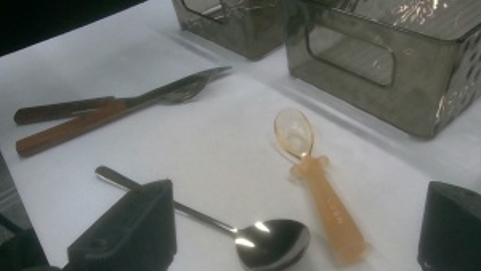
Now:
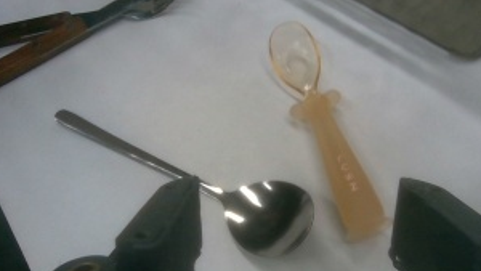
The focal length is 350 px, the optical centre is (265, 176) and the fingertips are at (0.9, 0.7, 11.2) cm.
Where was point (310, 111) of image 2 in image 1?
[305, 170]
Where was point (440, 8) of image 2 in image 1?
[400, 105]
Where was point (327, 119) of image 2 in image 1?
[319, 175]
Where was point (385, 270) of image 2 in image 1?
out of view
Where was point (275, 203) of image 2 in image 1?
[278, 232]
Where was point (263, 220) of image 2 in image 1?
[267, 244]
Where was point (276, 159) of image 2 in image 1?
[278, 207]
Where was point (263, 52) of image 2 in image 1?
[269, 130]
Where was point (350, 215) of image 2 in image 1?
[337, 242]
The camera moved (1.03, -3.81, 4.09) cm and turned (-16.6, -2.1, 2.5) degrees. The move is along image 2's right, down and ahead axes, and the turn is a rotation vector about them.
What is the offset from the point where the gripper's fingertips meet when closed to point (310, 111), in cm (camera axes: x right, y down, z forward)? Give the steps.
Same point in image 1: (305, 170)
Lens distortion: small
With the camera's turn undone = (305, 170) rotated by (16.6, 2.1, -2.5) degrees = (318, 63)
Parallax in y = 63 - 111 = -48 px
Pixels from centre = 63 - 176 = -113 px
Depth = (focal length * move down - pixels from centre * move ahead) / parallax = (350 * (-3.81) - (-113) * 4.09) / (-48) = (-1333.5 - (-462.17)) / (-48) = -871.33 / (-48) = 18.2 cm
Right of the camera = (x - centre x) * depth / focal length = (310 - 265) * 18.2 / 350 = 2.3 cm
Down from the camera = (y - centre y) * depth / focal length = (111 - 176) * 18.2 / 350 = -3.4 cm
From the fingertips = (right, down, depth) - fingertips = (2.3, -3.4, 18.2) - (0.9, 0.7, 11.2) = (1.4, -4.1, 7.0) cm
Is that point where the fingertips would close? no
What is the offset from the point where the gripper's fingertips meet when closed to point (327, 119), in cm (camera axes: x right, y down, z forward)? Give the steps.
Same point in image 1: (319, 175)
Lens distortion: small
With the camera's turn undone = (319, 175) rotated by (16.6, 2.1, -2.5) degrees = (333, 67)
Parallax in y = 67 - 119 = -52 px
Pixels from centre = 67 - 176 = -109 px
Depth = (focal length * move down - pixels from centre * move ahead) / parallax = (350 * (-3.81) - (-109) * 4.09) / (-52) = (-1333.5 - (-445.81)) / (-52) = -887.69 / (-52) = 17.1 cm
Right of the camera = (x - centre x) * depth / focal length = (327 - 265) * 17.1 / 350 = 3.0 cm
Down from the camera = (y - centre y) * depth / focal length = (119 - 176) * 17.1 / 350 = -2.8 cm
From the fingertips = (right, down, depth) - fingertips = (3.0, -2.8, 17.1) - (0.9, 0.7, 11.2) = (2.1, -3.5, 5.9) cm
Is that point where the fingertips would close? no
